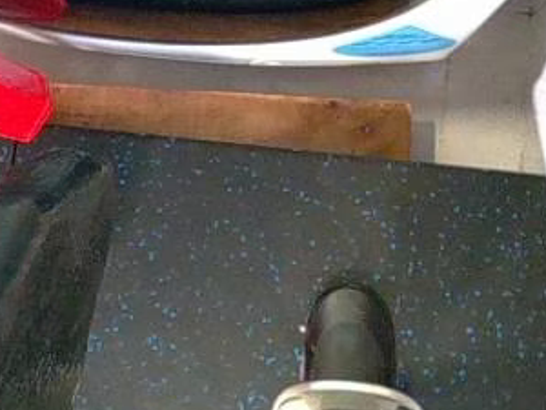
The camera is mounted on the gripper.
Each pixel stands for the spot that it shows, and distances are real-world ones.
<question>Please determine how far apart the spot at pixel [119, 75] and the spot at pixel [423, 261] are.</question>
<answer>~34.2 centimetres</answer>
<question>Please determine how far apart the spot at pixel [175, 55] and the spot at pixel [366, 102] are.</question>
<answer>~18.7 centimetres</answer>
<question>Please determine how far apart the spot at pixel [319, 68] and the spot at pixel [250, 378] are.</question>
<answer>~31.4 centimetres</answer>
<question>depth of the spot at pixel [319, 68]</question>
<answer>I'd say 74.4 centimetres.</answer>
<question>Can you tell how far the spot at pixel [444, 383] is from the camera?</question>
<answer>I'd estimate 62.4 centimetres.</answer>
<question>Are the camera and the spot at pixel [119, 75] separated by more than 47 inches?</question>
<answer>no</answer>
